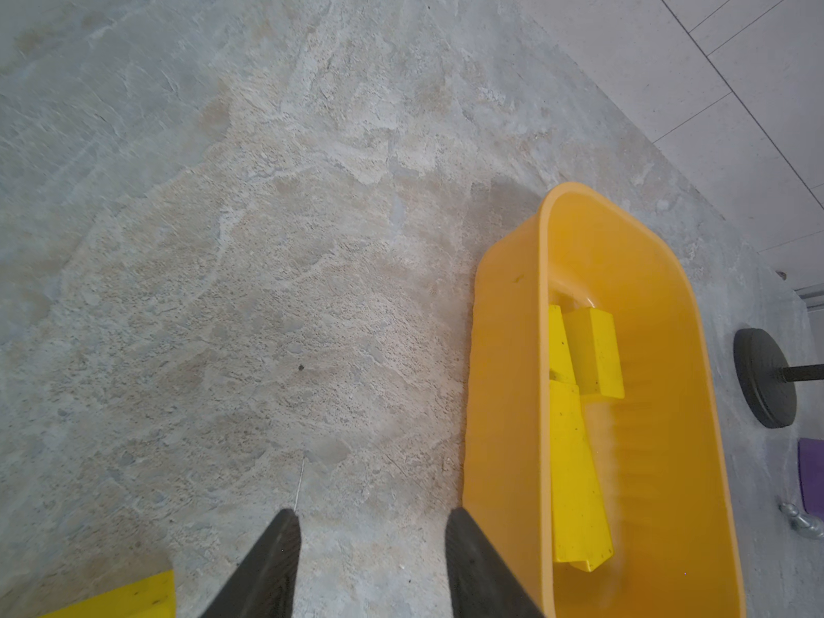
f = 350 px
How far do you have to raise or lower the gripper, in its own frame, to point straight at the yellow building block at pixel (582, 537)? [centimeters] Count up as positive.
-10.7
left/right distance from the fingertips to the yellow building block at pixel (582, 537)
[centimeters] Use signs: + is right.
+12.1
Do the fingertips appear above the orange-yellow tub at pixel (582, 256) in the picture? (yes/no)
no
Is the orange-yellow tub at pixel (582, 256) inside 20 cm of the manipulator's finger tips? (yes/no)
no
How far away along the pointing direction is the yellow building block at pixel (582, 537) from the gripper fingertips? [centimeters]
6.5
